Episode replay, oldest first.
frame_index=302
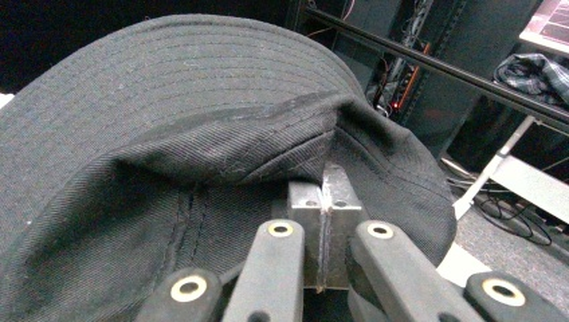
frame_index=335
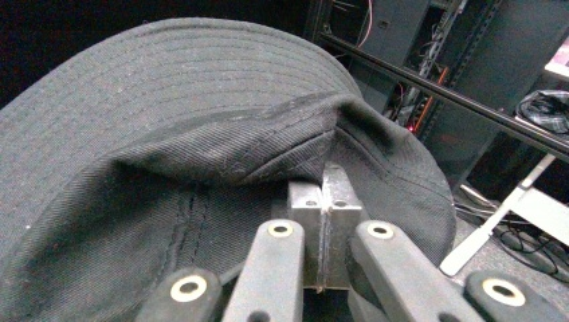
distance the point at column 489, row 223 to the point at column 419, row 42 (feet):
3.5
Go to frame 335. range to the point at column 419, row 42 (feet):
5.4
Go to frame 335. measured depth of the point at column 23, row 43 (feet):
2.9
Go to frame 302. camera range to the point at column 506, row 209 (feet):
5.8
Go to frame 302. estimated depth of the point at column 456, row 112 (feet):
4.4
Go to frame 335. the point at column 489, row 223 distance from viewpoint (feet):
4.9
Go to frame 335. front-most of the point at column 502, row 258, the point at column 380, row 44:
point at column 380, row 44
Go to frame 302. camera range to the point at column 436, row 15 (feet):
5.3
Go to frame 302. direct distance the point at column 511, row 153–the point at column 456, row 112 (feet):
1.4
